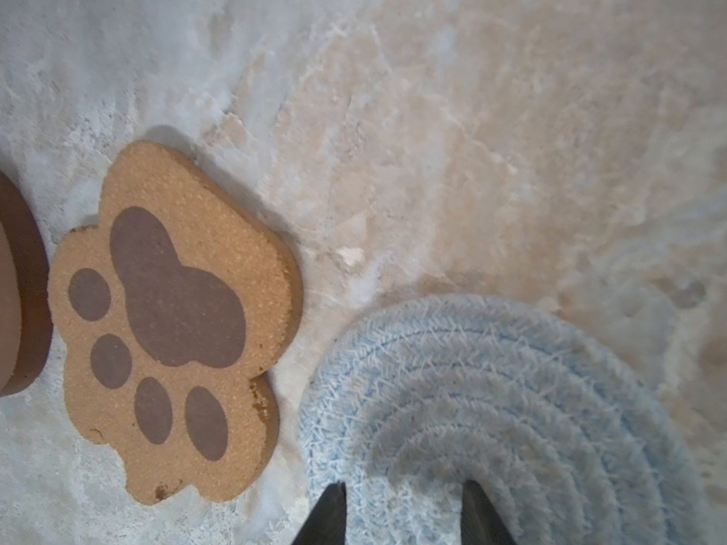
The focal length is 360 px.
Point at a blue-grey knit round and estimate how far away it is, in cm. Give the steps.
Location: (461, 388)
Edge pixels: (301, 444), (684, 444)
Size in pixels = 684 - 301 = 383 px
Actual size ≈ 11.1 cm
Distance from the camera = focal length · actual size / size in pixels = 360 · 11.1 / 383 = 10.4 cm
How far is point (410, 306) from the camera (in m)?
0.10
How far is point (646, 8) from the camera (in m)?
0.08
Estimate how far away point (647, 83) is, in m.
0.08
